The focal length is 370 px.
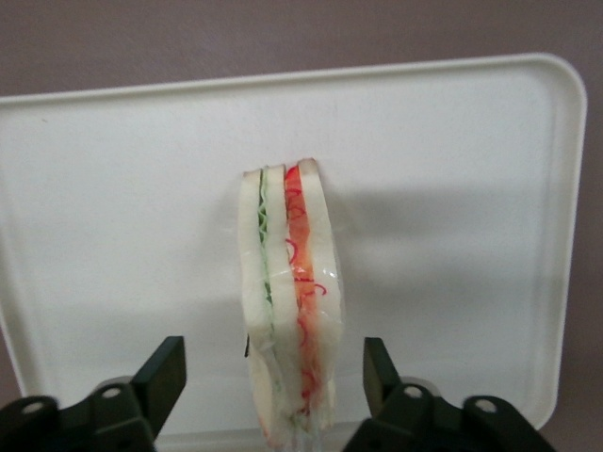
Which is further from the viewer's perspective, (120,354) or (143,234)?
(120,354)

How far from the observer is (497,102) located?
22.3cm

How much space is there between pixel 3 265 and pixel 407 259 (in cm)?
27.0

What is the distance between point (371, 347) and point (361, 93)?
15.1 cm

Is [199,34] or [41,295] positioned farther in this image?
[41,295]

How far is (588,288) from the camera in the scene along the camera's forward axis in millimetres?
253

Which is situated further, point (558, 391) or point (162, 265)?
point (558, 391)

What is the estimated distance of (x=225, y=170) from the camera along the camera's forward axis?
9.07 inches

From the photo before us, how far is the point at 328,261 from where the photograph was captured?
0.620ft

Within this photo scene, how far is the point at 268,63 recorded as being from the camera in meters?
0.217

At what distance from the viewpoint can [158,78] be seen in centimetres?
21.8

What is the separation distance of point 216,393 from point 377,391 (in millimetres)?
182

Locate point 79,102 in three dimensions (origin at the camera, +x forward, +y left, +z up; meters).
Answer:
(0.219, 0.136, 0.078)

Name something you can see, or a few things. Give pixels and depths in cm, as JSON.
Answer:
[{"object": "tray", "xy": [113, 207], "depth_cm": 23.5}, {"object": "sandwich", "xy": [290, 320], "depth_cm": 17.4}]

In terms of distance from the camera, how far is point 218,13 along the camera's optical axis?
210 millimetres

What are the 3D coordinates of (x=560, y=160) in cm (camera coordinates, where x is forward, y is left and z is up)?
(23.2, -16.3, 4.5)

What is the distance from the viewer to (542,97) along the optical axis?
0.730 ft

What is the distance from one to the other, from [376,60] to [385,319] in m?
0.169
